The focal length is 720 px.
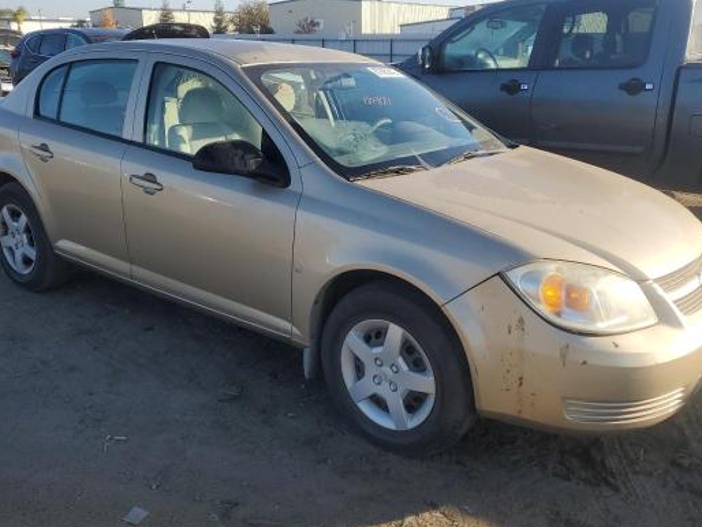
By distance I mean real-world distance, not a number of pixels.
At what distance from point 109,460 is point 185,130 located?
171 centimetres

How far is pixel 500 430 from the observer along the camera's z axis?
3.26m

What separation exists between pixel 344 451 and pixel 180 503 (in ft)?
2.34

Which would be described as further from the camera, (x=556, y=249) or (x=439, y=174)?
(x=439, y=174)

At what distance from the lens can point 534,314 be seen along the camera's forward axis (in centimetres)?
261

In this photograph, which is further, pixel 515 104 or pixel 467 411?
pixel 515 104

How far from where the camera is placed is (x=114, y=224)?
13.3ft

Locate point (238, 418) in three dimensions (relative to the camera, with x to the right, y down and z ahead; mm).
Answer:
(-521, 717, 3386)

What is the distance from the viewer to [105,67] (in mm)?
4300

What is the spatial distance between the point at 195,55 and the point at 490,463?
2.50 metres

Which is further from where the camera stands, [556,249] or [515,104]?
[515,104]

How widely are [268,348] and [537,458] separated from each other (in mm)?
1643

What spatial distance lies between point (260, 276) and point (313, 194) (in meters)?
0.49

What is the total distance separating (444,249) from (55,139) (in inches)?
109

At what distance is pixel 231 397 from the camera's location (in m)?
3.57

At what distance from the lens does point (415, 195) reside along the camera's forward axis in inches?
120

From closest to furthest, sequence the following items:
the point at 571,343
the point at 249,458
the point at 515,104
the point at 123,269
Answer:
the point at 571,343 → the point at 249,458 → the point at 123,269 → the point at 515,104

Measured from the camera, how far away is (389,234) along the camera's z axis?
2.92 m

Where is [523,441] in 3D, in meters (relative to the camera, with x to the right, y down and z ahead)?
(0.75, 0.78, 3.18)

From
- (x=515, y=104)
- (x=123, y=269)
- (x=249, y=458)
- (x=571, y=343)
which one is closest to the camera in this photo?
(x=571, y=343)

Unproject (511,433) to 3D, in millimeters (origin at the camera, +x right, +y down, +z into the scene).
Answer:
(713, 754, 3235)

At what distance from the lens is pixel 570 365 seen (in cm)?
259

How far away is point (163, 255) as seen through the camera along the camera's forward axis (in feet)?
12.5
